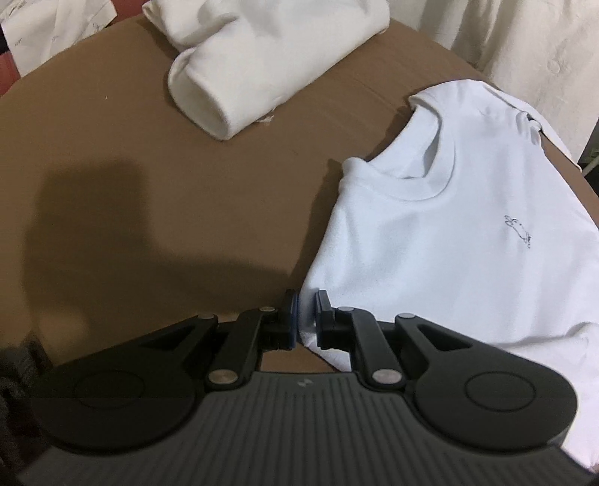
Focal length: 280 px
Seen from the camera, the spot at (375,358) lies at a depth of 7.0 centimeters.
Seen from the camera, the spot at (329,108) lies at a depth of 25.7 centimeters.
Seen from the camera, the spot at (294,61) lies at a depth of 22.5 centimeters.
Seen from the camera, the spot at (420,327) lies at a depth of 8.9 centimeters.
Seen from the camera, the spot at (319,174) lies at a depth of 21.5 centimeters.
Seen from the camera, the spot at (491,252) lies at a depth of 21.5 centimeters.
